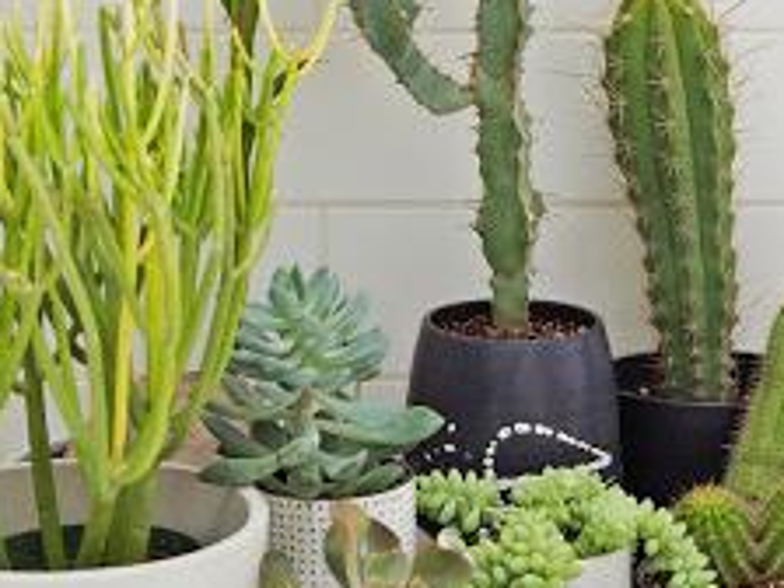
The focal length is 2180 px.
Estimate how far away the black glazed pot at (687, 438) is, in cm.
140.3
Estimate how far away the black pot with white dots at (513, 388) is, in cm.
129.3
